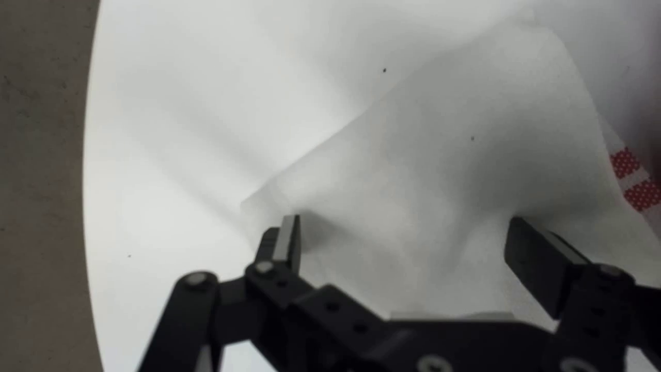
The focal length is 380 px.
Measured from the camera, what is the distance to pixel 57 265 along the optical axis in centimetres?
116.1

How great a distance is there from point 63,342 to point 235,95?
1.414m

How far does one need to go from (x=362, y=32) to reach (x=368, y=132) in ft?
0.137

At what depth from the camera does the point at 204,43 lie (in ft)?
0.577

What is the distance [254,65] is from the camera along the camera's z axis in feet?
0.569

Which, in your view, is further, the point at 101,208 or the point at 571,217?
the point at 101,208

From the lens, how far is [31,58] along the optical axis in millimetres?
1060

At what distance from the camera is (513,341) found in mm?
82

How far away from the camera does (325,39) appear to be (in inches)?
6.49

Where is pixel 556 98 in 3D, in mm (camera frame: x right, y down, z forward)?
(85, -33, 142)

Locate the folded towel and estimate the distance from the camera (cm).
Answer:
[439,170], 15.7 cm

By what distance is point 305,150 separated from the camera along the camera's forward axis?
177mm

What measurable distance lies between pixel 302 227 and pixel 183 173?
6.8 cm

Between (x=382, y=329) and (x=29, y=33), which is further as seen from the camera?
(x=29, y=33)

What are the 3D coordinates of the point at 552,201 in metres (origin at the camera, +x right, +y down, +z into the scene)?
(0.088, 0.006, 0.150)

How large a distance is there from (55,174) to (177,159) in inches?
46.04

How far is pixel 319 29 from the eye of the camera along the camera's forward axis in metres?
0.164

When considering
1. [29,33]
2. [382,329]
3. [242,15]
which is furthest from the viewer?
[29,33]
